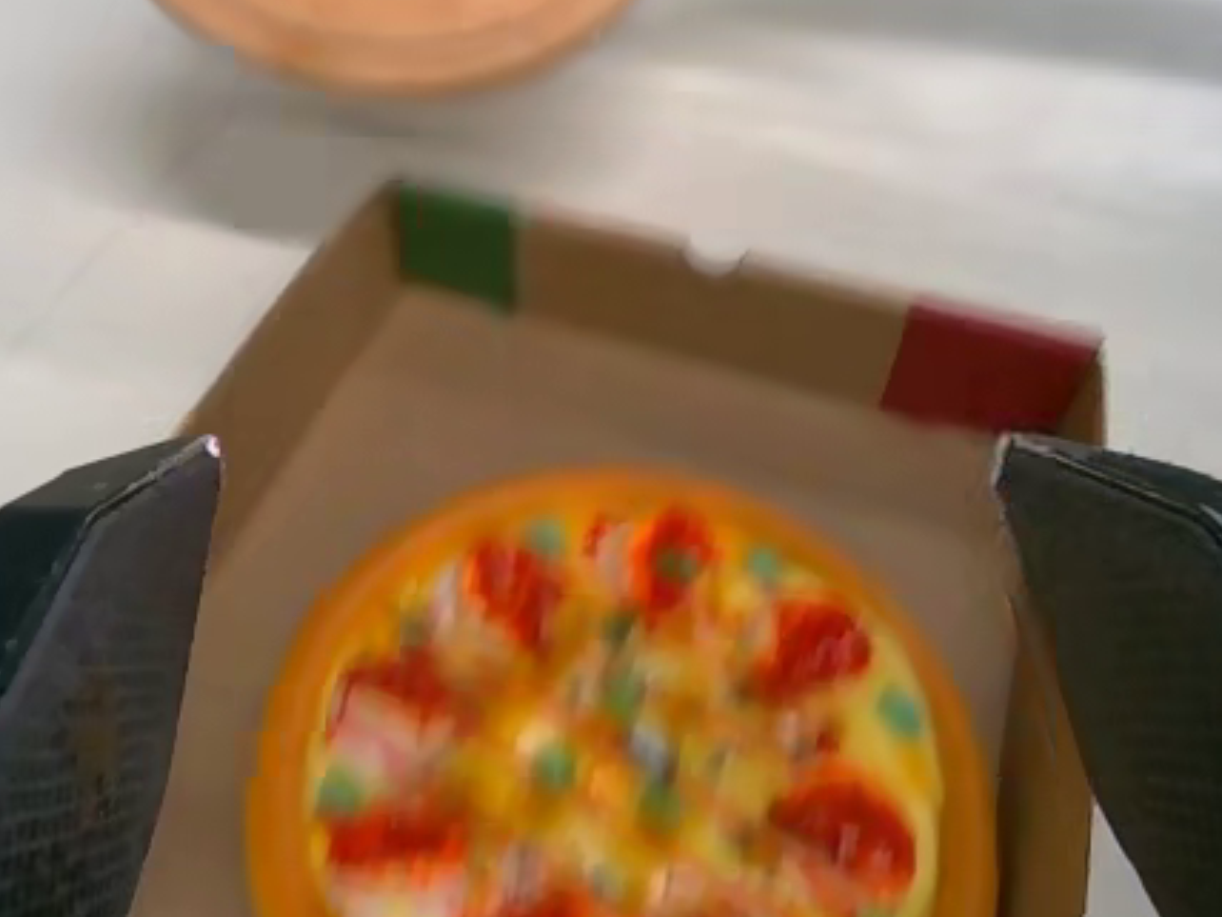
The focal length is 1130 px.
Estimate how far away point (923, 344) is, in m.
0.322
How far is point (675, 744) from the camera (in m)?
0.261
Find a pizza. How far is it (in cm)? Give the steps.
Pixel: (618, 781)
Endpoints: (295, 764), (940, 764)
Apparent span = 940 - 295 = 645 px
Real span ≈ 14.8 cm
Distance = focal length × real span / apparent span = 1130 × 14.8 / 645 = 25.9 cm
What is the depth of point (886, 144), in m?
0.426
